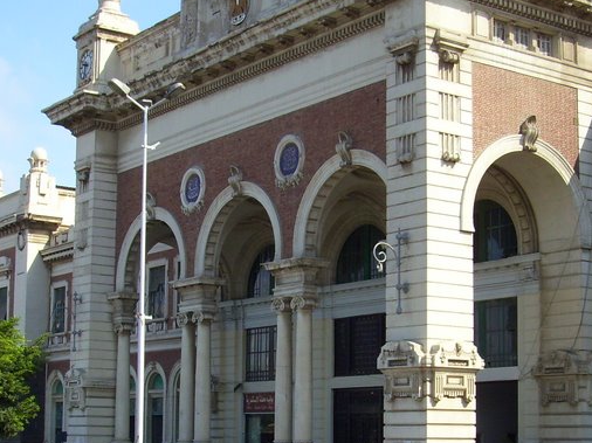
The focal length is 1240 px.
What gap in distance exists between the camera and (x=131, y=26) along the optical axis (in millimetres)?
42632

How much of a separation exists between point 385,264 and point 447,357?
2.87 meters

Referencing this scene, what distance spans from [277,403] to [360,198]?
6563mm

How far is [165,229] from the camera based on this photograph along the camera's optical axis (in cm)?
4104

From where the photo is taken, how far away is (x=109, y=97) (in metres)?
40.8

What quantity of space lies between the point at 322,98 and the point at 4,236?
3020cm

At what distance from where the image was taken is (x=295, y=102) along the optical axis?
33.3 metres

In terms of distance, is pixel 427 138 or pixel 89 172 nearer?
pixel 427 138

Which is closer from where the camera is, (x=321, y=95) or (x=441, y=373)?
(x=441, y=373)

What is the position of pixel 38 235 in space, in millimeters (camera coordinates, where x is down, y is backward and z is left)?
(636, -56193, 11698)

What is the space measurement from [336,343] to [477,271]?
5.67 m

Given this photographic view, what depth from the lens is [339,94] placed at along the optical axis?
31525mm

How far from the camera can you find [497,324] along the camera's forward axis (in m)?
32.6

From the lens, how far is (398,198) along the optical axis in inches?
1125

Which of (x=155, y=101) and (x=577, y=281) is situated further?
(x=155, y=101)

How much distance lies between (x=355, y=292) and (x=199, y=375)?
5.67 meters

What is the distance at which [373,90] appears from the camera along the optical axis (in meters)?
30.3

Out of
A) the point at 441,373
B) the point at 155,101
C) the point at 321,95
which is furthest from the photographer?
the point at 155,101

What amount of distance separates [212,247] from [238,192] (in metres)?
2.51

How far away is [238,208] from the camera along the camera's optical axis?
37013mm

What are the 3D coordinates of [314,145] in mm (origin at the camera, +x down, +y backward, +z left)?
(-1983, -32420, -471)

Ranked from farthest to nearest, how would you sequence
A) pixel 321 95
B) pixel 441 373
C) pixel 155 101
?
pixel 155 101 > pixel 321 95 > pixel 441 373

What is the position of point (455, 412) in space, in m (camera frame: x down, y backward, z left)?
(4.19, -27.32, -3.50)
